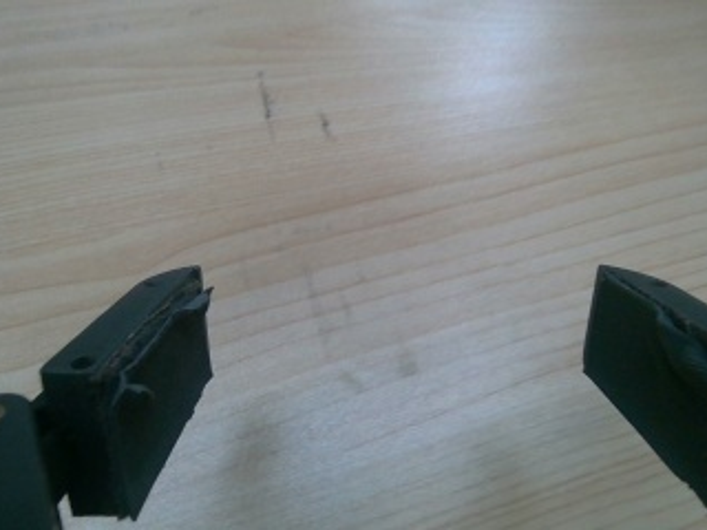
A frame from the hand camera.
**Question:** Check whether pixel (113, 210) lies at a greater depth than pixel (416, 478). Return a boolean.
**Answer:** true

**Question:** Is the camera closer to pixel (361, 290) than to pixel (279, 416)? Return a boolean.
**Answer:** false

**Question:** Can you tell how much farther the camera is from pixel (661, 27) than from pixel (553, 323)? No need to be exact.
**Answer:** 9 cm

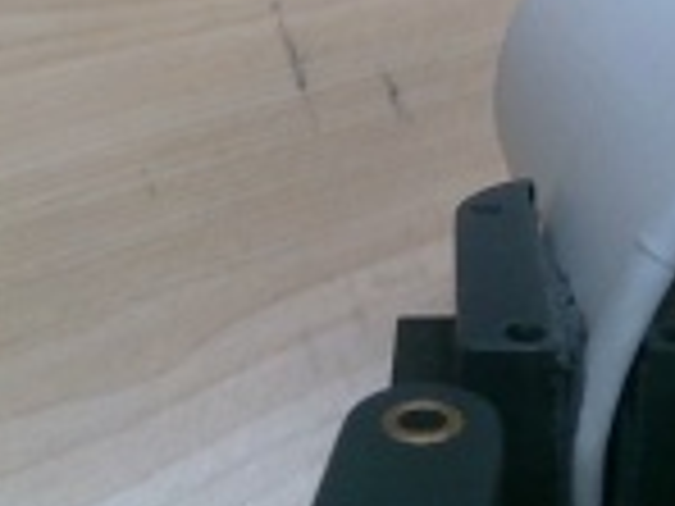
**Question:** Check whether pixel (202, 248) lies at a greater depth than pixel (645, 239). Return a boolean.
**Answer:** true

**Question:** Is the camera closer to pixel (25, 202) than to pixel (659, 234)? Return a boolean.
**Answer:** false

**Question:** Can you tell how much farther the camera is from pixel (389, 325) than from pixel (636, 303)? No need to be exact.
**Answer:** 14 cm

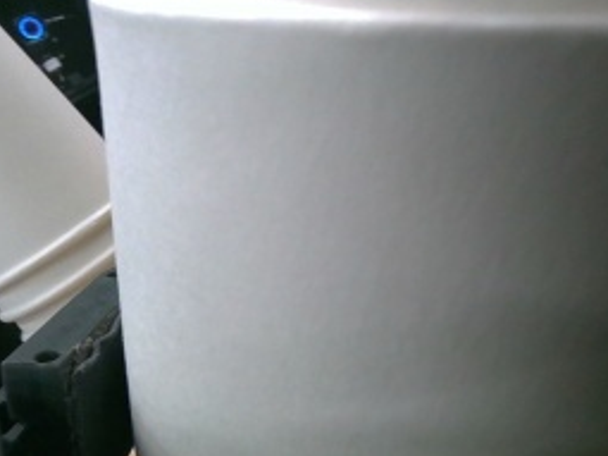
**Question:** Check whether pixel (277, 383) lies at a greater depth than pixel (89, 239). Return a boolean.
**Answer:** false

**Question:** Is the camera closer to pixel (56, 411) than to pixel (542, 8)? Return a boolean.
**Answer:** false

